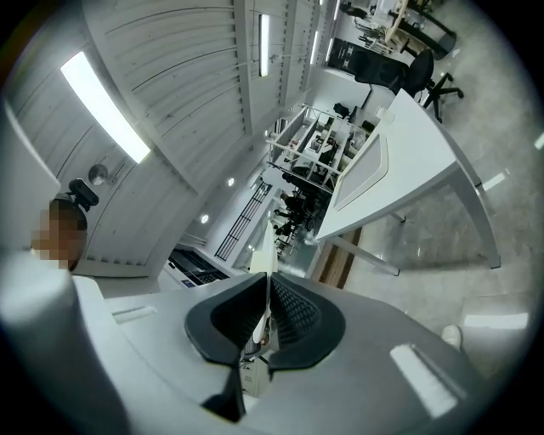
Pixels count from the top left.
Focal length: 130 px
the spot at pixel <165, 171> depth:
1.34 meters
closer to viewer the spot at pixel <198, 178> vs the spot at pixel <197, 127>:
The spot at pixel <197, 127>
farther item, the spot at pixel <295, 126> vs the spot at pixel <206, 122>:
The spot at pixel <295, 126>
